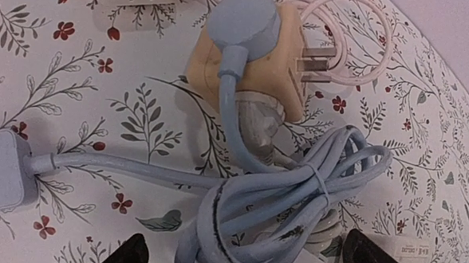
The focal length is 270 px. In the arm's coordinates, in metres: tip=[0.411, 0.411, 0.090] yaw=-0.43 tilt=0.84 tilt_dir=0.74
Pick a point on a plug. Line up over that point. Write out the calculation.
Plug: at (11, 187)
Going straight down, the gripper lands at: (245, 248)
Error right in the picture ≈ -0.110 m
Error up in the picture ≈ 0.015 m
Picture right, in the arm's axes = (cos(yaw), sin(yaw)) = (cos(-0.43), sin(-0.43)) = (0.909, -0.417)
Picture up, in the arm's axes = (-sin(yaw), cos(yaw)) = (0.417, 0.909)
Move = error right × picture right + error up × picture up = -0.110 × (0.909, -0.417) + 0.015 × (0.417, 0.909) = (-0.094, 0.060) m
New position = tip + move = (0.411, 0.411) + (-0.094, 0.060) = (0.317, 0.471) m
Distance to move = √((-0.094)² + 0.060²) = 0.112 m
Already lined up (within 0.02 m)? 0.112 ≥ 0.02, so no
